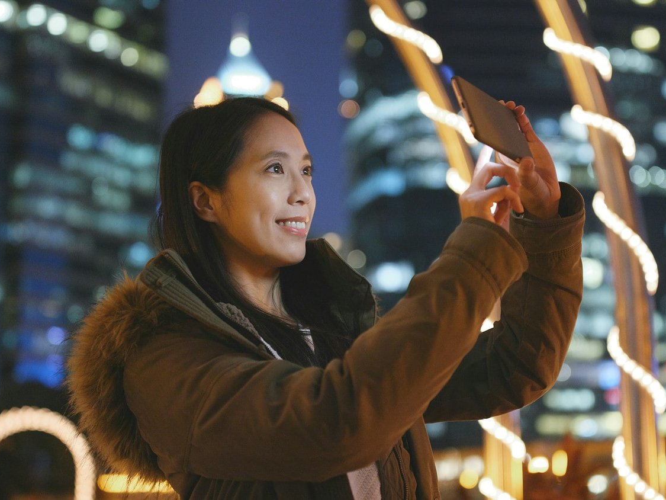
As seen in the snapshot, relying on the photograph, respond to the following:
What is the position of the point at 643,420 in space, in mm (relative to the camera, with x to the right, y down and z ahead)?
(1421, 779, 4287)

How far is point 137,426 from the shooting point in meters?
1.88

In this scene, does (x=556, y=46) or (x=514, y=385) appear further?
(x=556, y=46)

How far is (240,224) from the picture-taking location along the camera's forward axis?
6.44ft

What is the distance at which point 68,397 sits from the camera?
207cm

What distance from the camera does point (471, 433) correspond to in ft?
253

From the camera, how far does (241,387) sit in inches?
60.1

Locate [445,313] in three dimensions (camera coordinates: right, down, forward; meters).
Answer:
(0.17, 0.10, 1.44)

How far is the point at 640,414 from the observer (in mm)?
4299

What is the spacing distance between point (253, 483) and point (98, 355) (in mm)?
412

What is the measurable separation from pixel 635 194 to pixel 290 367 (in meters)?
3.20

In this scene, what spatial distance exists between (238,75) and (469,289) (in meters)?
51.4

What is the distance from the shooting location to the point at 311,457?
1461 millimetres

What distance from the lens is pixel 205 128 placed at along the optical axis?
6.71 ft

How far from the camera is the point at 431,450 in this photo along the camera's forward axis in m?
2.03

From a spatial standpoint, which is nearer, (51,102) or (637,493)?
(637,493)

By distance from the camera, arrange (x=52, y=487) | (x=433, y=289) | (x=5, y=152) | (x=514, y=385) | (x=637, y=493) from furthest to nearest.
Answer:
(x=5, y=152), (x=52, y=487), (x=637, y=493), (x=514, y=385), (x=433, y=289)

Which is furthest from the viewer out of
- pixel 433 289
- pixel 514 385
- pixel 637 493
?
pixel 637 493

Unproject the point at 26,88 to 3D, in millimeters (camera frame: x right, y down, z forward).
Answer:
(-24159, -12730, 76336)

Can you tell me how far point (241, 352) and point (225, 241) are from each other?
0.39m

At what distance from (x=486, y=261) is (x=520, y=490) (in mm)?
3906

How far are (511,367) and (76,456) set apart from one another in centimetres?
506
